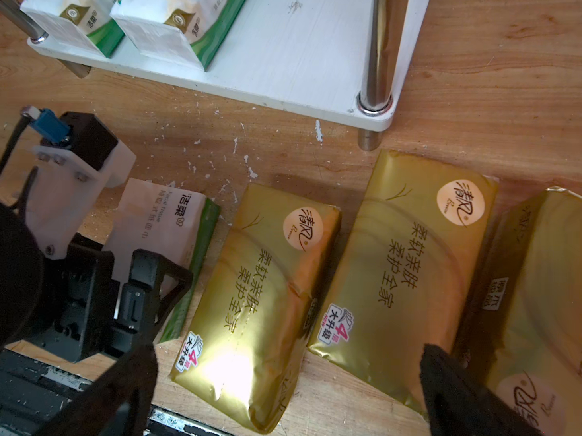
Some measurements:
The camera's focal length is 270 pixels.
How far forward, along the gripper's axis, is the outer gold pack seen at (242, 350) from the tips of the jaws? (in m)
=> 0.061 m.
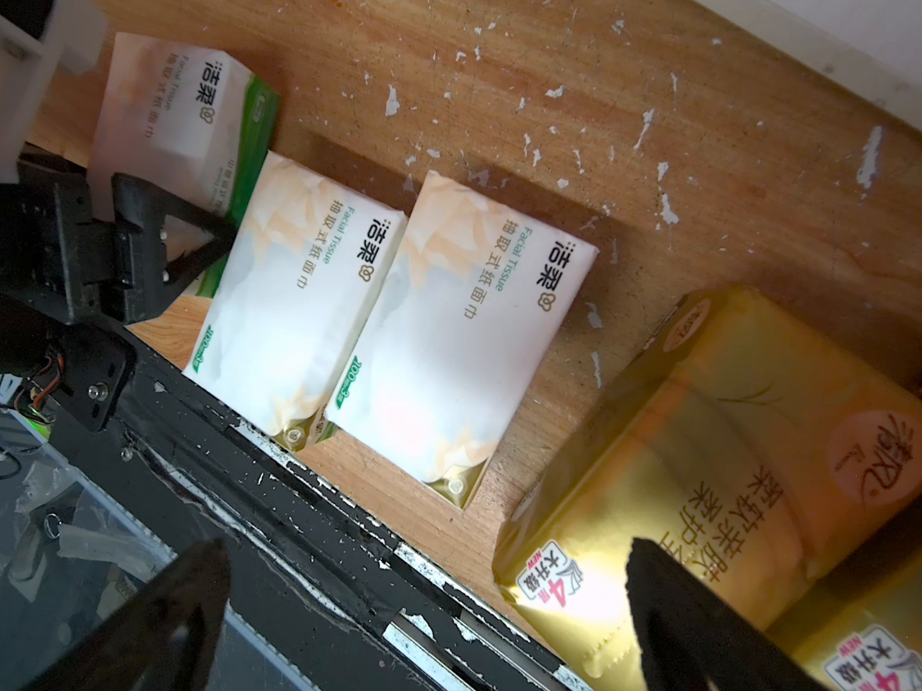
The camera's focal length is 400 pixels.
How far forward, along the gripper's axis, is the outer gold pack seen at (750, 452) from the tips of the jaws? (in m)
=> 0.049 m.
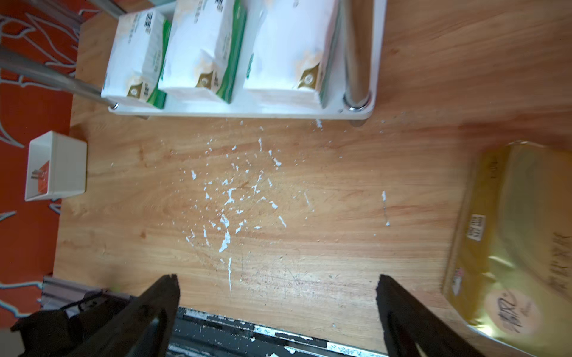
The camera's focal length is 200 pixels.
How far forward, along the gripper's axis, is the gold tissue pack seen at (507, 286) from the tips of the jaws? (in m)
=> 0.046 m.
